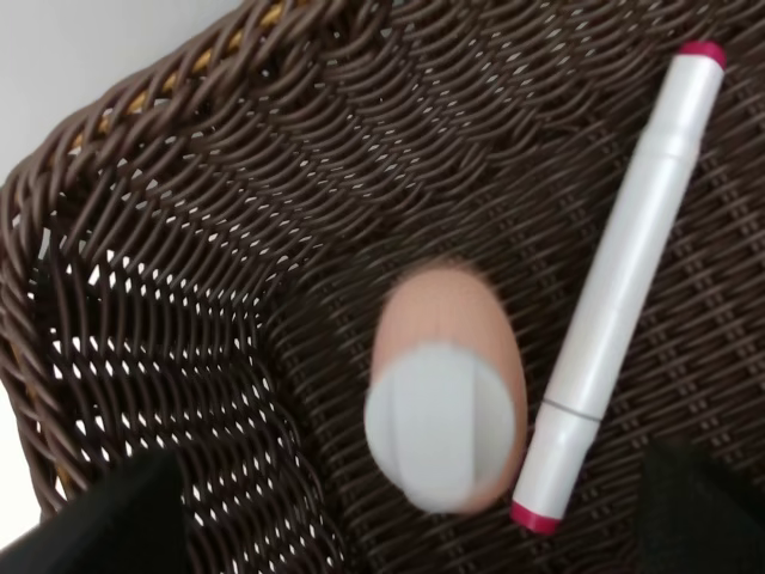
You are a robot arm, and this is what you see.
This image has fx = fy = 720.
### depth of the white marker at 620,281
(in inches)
Approx. 9 in.

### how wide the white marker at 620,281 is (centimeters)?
Approx. 2 cm.

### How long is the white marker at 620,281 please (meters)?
Approx. 0.15 m.

